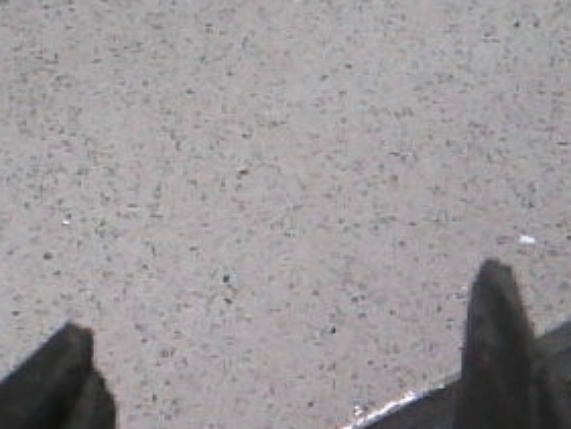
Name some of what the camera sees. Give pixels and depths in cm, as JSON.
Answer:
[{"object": "speckled grey stone table", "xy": [59, 80], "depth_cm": 37.2}]

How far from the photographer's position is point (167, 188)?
35.0 cm

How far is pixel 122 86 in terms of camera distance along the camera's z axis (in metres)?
0.37

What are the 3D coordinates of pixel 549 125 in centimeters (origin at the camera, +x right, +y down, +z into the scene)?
(9.7, -3.3, 36.5)

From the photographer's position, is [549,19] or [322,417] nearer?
[322,417]

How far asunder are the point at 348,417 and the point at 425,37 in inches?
6.07

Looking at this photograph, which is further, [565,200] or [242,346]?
[565,200]

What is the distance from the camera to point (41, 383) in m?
0.10

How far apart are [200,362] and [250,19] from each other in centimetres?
14.1

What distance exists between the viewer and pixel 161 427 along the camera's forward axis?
30.9 cm

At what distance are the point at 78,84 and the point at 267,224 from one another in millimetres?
92

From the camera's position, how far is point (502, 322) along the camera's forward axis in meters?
0.11

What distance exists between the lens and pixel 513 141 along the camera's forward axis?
36.1 centimetres

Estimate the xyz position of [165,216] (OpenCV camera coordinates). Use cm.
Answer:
(-4.1, 0.1, 34.5)

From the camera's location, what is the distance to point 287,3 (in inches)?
15.39

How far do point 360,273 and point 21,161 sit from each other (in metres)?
0.13

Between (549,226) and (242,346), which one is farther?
(549,226)

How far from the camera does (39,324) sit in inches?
12.81
